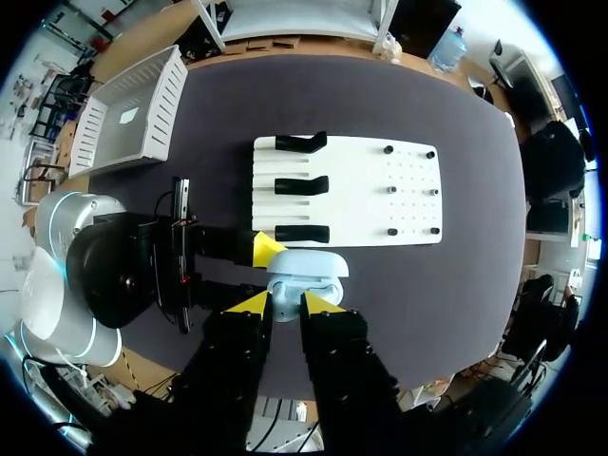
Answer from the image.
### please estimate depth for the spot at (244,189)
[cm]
about 28.6 centimetres

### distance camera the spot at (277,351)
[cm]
about 28.5 centimetres

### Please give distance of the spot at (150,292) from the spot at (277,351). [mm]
about 245 millimetres

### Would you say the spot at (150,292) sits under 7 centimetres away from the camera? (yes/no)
no

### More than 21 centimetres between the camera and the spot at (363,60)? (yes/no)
yes

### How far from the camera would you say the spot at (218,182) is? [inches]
about 11.4 inches

